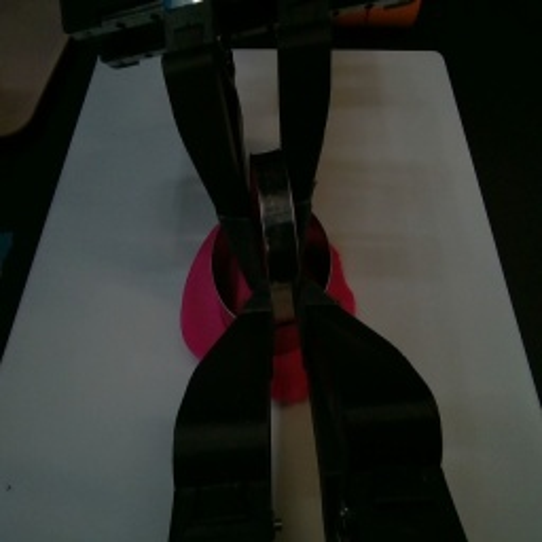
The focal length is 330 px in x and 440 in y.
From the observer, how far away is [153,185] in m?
0.179

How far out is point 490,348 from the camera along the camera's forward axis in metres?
0.154

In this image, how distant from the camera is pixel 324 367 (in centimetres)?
9.3

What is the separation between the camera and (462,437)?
0.464 feet

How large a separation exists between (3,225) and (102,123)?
6.5cm

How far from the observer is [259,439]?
0.072m

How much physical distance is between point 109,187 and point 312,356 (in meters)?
0.135

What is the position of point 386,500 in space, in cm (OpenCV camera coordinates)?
(2.3, 3.5, 6.7)

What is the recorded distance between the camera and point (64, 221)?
0.559ft

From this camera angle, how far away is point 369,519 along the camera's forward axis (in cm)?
6.6

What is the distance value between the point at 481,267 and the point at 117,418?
0.181m

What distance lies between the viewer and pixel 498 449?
0.461 ft

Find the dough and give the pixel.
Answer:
(214,318)

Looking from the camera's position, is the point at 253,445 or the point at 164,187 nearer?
the point at 253,445

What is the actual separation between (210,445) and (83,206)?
0.145 meters

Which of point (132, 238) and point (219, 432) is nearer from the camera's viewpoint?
point (219, 432)

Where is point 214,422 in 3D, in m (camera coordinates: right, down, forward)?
(-0.013, 0.025, 0.074)

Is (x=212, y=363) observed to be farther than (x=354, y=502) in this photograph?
Yes
